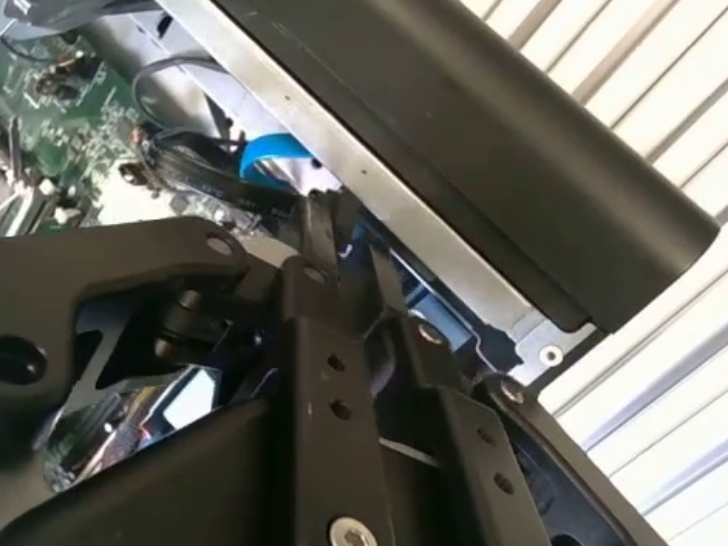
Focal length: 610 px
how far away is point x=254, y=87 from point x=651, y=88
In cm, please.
20.5 cm
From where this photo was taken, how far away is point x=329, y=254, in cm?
13.2 cm
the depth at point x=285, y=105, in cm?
15.5 cm
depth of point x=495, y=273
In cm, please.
14.4 cm
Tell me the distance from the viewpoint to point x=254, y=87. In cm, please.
15.7 cm
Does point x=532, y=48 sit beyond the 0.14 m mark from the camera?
Yes
